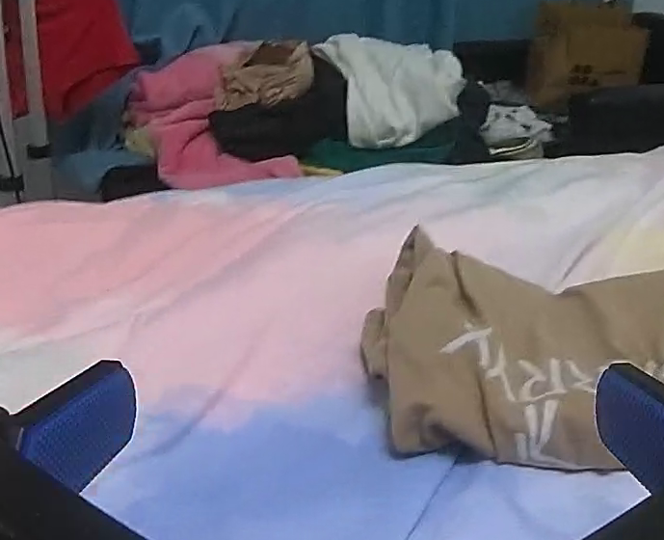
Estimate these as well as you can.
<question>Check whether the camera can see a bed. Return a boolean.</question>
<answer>true</answer>
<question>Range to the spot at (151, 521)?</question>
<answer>Roughly 0.339 metres.</answer>
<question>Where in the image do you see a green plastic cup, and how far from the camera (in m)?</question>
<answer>I can't answer that: there isn't a green plastic cup in the photo.</answer>
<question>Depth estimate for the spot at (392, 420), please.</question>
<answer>I'd say 0.372 metres.</answer>
